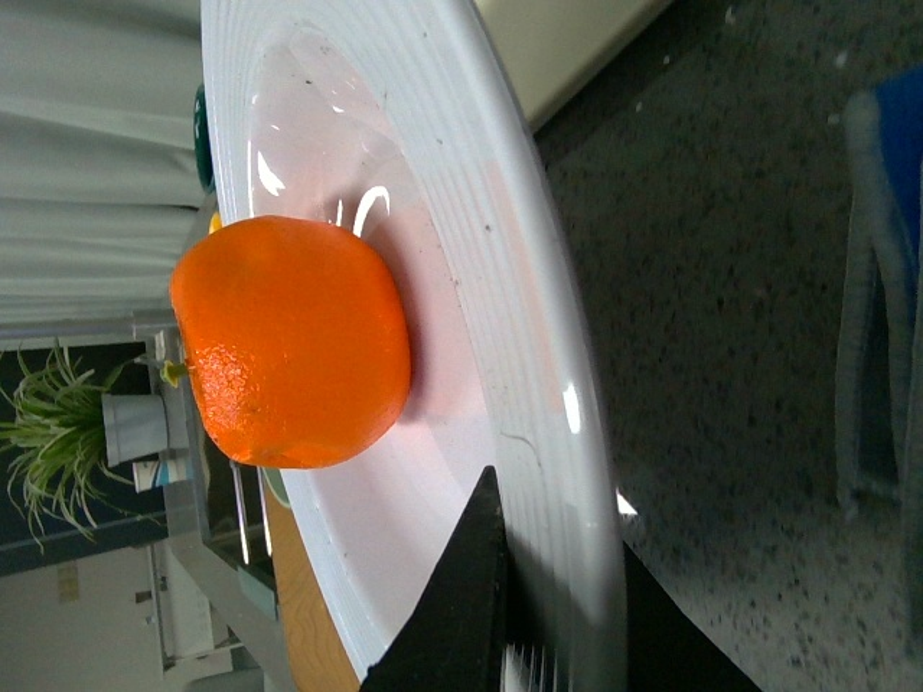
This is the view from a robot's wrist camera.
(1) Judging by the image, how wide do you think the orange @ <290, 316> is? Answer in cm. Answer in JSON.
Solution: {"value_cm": 5.5}
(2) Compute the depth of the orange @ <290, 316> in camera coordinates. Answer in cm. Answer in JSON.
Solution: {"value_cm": 13.4}
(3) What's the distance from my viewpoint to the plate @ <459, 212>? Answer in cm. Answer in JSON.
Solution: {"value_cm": 6.9}
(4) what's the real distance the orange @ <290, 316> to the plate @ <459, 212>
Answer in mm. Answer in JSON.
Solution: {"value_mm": 77}
